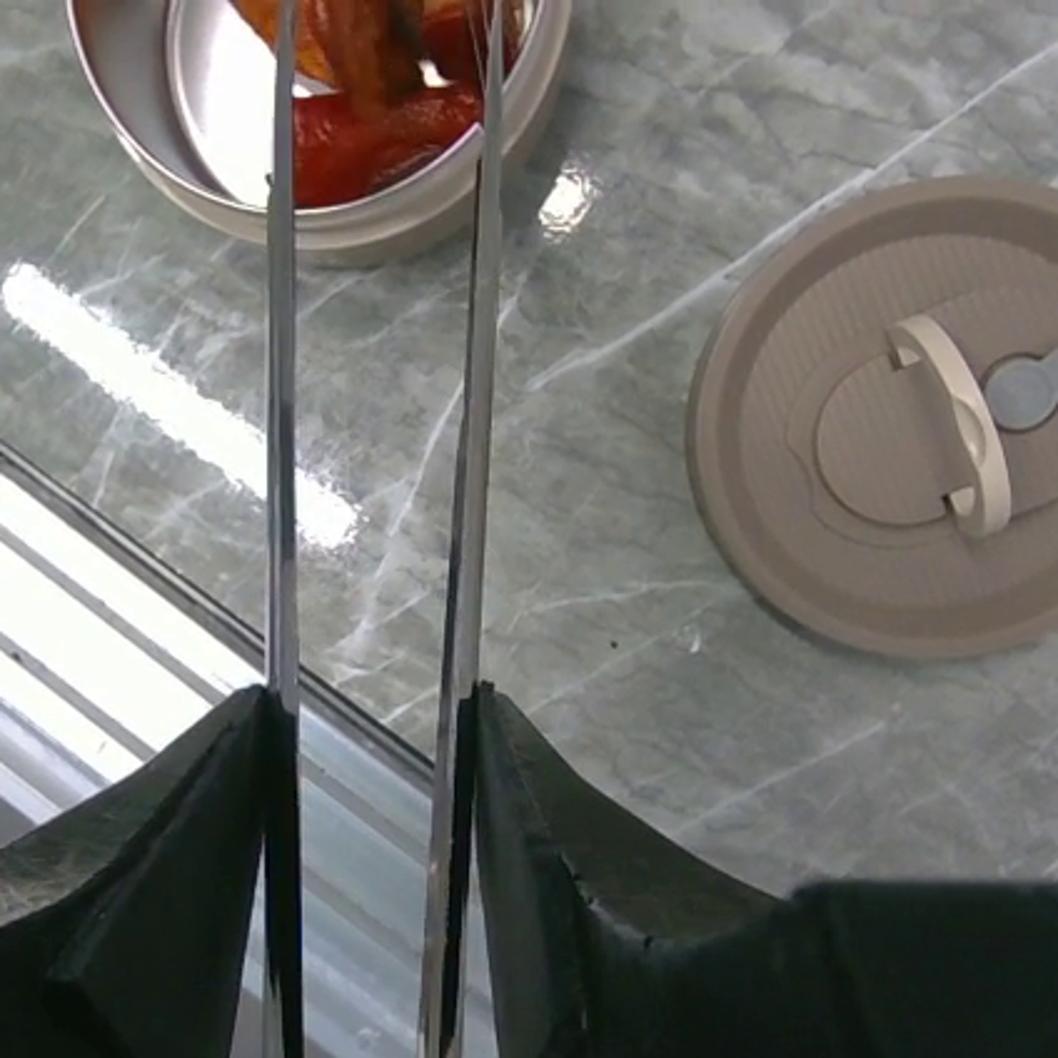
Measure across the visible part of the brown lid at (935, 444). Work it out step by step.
Actual span ≈ 11.3 cm
Endpoints: (935, 183), (935, 655)
Span in the image = 655 - 183 = 472 px
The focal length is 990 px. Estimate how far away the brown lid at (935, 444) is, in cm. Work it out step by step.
Distance = focal length · actual span / span in the image = 990 · 11.3 / 472 = 23.7 cm
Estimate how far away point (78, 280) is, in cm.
28.6
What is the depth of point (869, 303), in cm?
23.9
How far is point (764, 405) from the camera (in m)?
0.246
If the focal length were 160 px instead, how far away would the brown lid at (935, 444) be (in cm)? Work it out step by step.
Distance = focal length · actual span / span in the image = 160 · 11.3 / 472 = 3.8 cm
